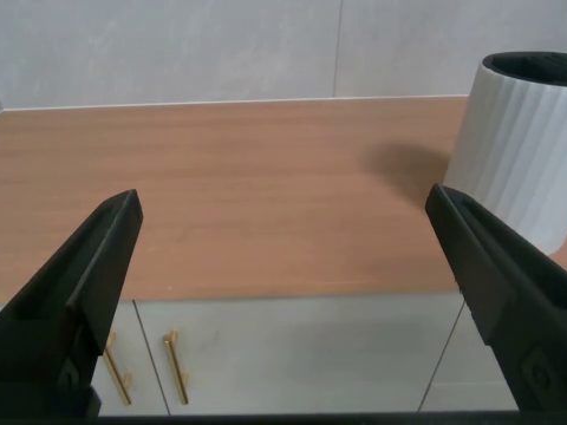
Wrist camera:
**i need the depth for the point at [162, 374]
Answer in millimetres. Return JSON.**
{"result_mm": 511}

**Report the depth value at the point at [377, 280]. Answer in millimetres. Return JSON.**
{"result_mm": 426}

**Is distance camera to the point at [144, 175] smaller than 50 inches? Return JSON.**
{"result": true}

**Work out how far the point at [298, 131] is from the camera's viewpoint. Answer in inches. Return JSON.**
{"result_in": 29.9}

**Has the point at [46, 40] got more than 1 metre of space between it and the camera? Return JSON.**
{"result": false}

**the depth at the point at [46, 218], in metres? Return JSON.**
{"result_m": 0.500}

